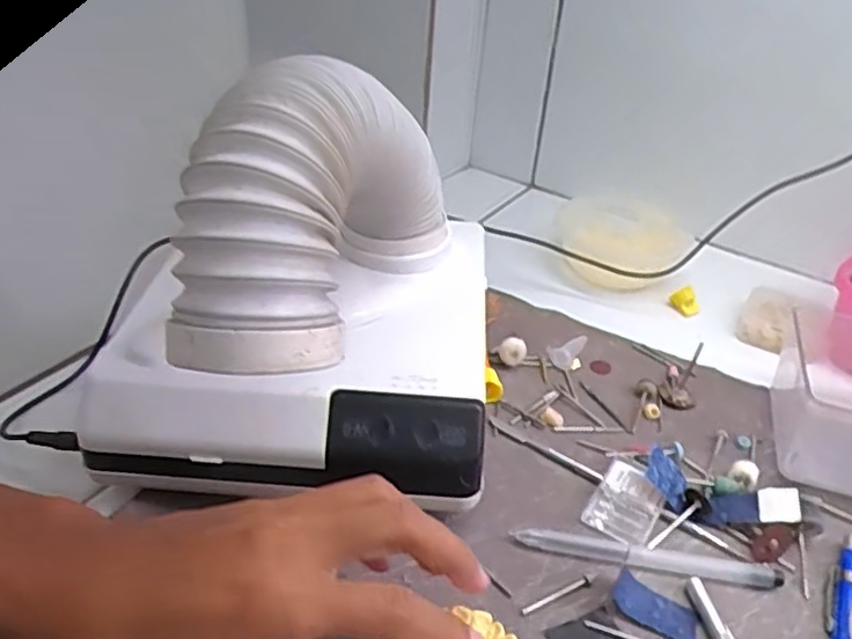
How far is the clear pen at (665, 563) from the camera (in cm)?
35.2
